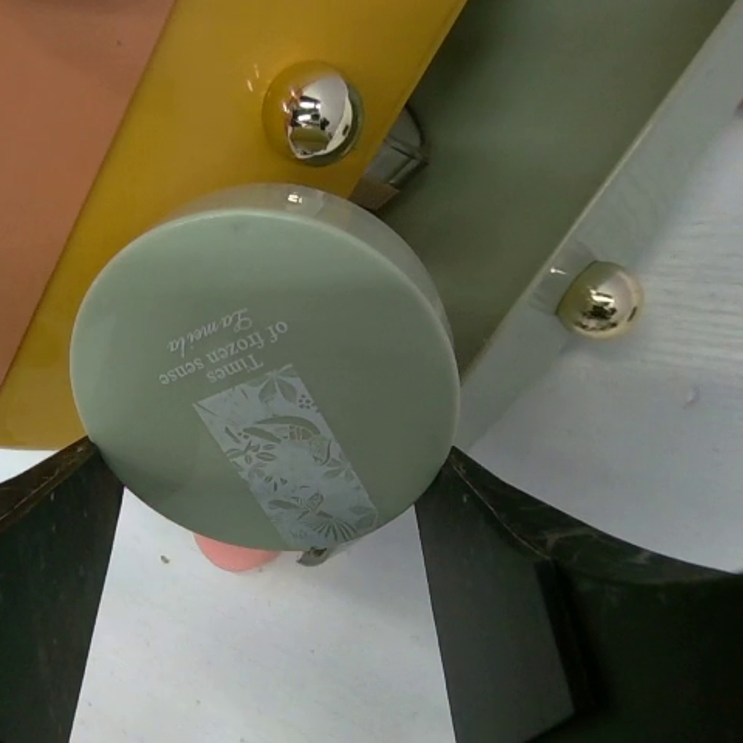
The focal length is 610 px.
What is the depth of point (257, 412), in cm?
11.6
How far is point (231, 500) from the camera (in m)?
0.129
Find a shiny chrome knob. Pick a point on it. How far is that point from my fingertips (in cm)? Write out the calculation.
Where the fingertips would meet: pixel (268, 446), depth: about 14.9 cm
Shiny chrome knob: pixel (313, 115), depth: about 13.6 cm
Ahead = object depth - fingertip depth = 13.6 - 14.9 = -1.3 cm
Right of the fingertips: about 1.1 cm
Down from the fingertips: about -7.6 cm
Distance = sqrt(ahead^2 + right^2 + down^2) = sqrt((-1.3)^2 + 1.1^2 + (-7.6)^2) = 7.8 cm
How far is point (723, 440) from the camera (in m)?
0.204
